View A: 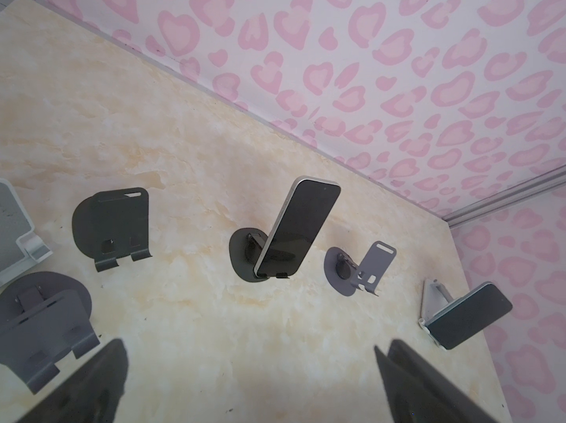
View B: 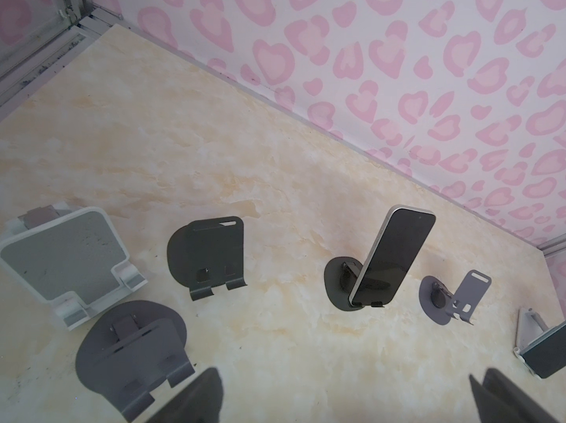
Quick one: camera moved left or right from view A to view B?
Left
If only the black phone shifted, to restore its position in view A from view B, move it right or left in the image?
Left
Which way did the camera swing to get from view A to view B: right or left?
Left
